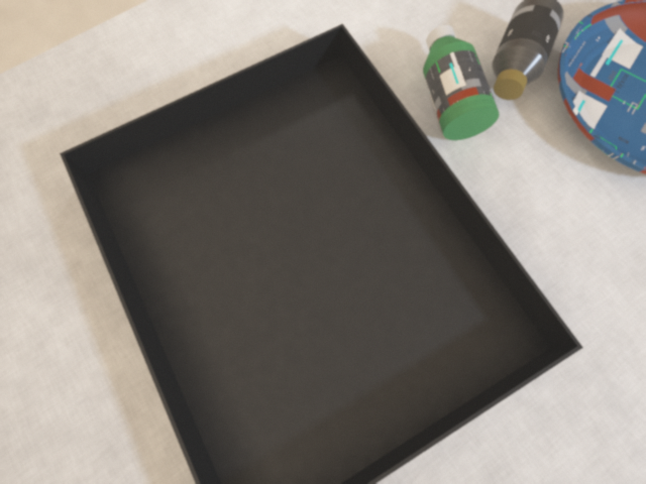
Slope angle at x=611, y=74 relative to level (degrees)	0
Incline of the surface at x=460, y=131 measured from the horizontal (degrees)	90
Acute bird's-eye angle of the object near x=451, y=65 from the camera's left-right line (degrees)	79
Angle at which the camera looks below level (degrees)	73
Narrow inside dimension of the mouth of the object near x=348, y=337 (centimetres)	31
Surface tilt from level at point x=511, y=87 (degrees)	90
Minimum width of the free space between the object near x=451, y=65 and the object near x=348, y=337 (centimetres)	3
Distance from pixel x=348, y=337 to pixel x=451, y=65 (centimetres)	29
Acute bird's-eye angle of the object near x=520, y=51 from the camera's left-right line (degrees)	64
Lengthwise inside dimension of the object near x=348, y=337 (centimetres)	38
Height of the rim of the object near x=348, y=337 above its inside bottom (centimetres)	4
